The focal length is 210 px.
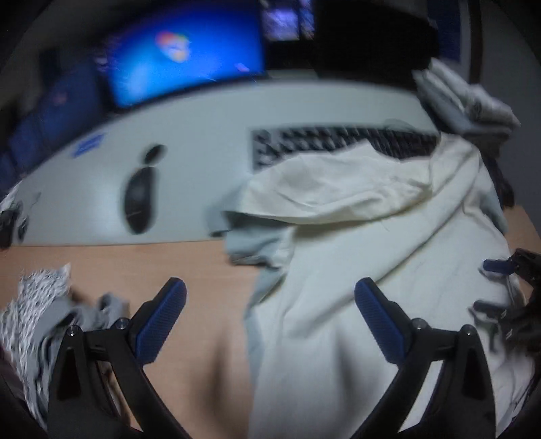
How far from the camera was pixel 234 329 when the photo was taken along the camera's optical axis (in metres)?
0.185

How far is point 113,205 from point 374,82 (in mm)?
675

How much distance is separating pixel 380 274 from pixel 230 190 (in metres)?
0.219

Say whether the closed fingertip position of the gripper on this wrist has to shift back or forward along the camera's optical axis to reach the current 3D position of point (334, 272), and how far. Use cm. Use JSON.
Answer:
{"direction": "forward", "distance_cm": 6.8}

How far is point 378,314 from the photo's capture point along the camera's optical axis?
0.083m

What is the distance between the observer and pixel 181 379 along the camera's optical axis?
0.147 m

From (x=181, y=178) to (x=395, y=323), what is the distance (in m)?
0.326

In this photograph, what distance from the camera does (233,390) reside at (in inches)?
5.60

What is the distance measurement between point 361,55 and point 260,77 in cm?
28.8

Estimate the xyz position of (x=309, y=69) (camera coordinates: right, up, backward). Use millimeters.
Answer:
(103, 404, -440)

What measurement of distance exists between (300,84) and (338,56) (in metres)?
0.160

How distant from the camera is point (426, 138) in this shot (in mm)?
279

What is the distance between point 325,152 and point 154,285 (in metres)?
0.287

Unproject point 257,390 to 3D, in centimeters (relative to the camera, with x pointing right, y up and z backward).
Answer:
(-1.2, -15.4, -14.2)

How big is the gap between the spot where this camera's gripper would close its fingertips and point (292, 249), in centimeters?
9.3

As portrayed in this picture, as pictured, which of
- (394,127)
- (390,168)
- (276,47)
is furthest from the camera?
(276,47)

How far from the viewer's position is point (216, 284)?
21.8 cm

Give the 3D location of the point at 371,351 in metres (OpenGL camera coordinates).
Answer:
(0.093, -0.122, -0.149)

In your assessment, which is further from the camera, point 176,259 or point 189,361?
point 176,259

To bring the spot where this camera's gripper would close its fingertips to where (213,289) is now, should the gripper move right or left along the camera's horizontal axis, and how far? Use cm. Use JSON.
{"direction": "left", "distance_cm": 6.3}

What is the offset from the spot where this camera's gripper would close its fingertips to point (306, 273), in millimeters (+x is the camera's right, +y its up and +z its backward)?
(36, -18, -70)

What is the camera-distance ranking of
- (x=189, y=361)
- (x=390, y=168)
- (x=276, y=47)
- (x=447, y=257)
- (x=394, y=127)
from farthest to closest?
(x=276, y=47)
(x=394, y=127)
(x=390, y=168)
(x=447, y=257)
(x=189, y=361)

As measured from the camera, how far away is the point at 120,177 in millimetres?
323

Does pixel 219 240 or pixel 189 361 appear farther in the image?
pixel 219 240

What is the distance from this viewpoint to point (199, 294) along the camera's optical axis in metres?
0.211

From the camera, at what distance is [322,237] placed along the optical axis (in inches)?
8.85
